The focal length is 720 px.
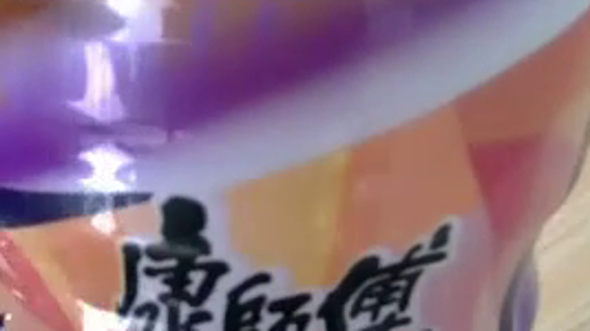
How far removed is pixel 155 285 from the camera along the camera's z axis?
0.057 m

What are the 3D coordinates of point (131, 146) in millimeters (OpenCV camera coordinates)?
(-12, -1, 54)

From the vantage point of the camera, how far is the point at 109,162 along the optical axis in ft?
0.179

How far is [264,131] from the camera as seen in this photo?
2.12 inches

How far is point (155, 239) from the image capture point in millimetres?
56

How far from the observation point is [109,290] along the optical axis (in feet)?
0.189

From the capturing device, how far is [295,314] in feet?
0.193

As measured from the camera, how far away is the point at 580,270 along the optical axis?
1.029 feet

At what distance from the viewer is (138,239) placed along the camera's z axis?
0.183 feet

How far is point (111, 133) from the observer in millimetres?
54

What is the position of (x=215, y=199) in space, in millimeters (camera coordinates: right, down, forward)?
(-6, 3, 55)

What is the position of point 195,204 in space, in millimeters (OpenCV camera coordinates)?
(-8, 3, 55)
